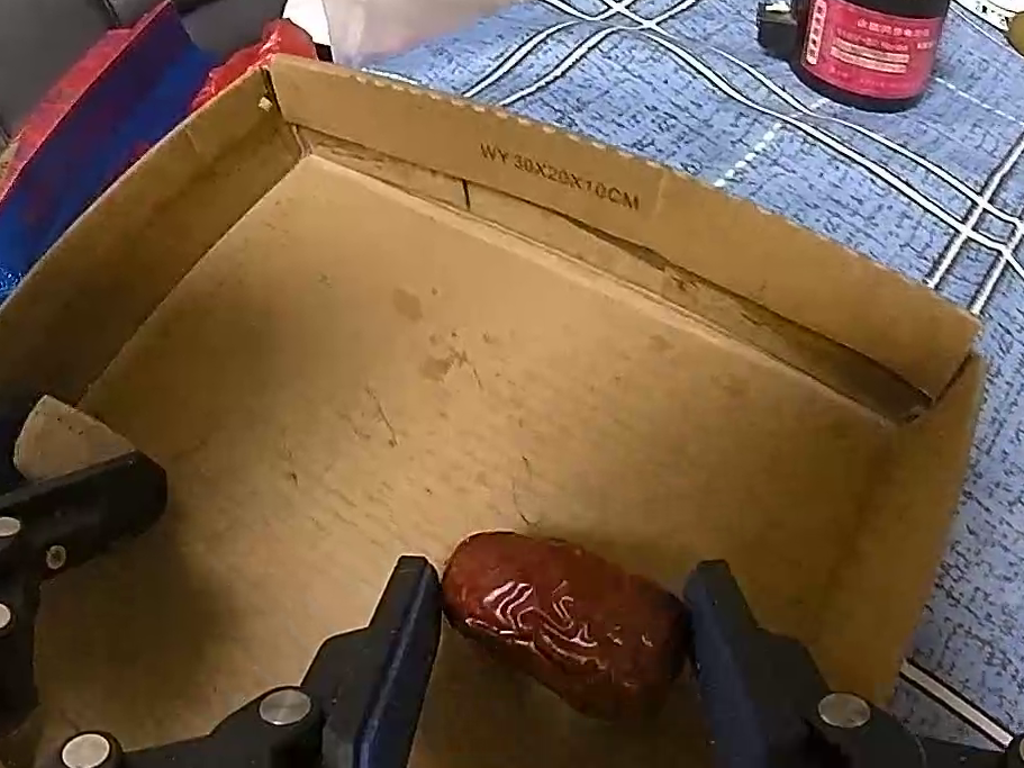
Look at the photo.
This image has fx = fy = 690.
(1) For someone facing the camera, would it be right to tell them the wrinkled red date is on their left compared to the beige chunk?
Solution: yes
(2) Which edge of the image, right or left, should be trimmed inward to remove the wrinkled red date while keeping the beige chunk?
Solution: right
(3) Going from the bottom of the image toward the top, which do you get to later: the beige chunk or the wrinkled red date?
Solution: the beige chunk
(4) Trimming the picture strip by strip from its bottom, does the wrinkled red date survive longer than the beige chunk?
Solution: no
